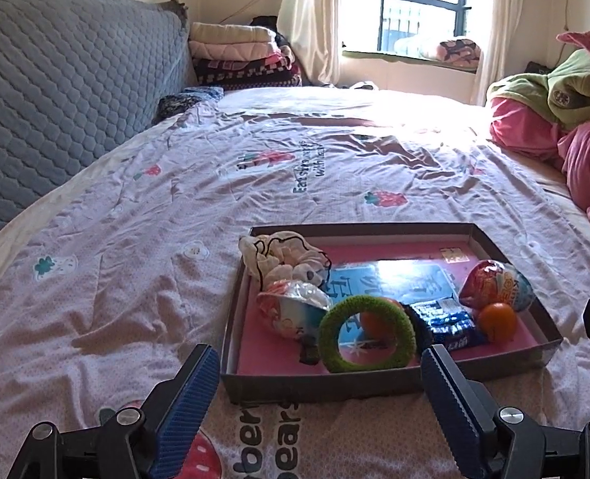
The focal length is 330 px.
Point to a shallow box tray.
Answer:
(391,250)

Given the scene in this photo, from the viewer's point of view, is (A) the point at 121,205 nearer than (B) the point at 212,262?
No

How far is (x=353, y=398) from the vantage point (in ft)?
0.772

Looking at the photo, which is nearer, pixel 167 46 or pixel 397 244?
pixel 397 244

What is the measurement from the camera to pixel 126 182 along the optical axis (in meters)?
0.599

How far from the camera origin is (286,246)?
0.368 m

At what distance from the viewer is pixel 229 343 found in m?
0.266

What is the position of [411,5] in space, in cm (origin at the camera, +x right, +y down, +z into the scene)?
(117.3, -258.0, 274.2)

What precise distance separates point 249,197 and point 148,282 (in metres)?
0.237

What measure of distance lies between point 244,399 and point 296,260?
0.167 metres

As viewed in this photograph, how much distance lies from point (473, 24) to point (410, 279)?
3.554 m

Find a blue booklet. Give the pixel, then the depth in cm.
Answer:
[398, 278], 36.0 cm

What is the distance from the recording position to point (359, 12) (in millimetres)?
2819

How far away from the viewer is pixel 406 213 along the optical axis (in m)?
0.497

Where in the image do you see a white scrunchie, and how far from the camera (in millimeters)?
[284,254], 360 millimeters

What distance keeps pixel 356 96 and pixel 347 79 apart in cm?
141.0

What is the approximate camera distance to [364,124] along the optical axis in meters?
0.893

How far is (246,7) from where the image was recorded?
2.217m

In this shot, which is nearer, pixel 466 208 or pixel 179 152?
pixel 466 208

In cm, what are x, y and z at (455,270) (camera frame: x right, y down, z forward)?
(19.4, 3.6, 36.5)

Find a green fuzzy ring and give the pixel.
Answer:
(366, 334)

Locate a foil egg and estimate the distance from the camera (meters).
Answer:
(497,286), 0.269 meters

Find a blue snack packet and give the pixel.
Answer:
(444, 326)
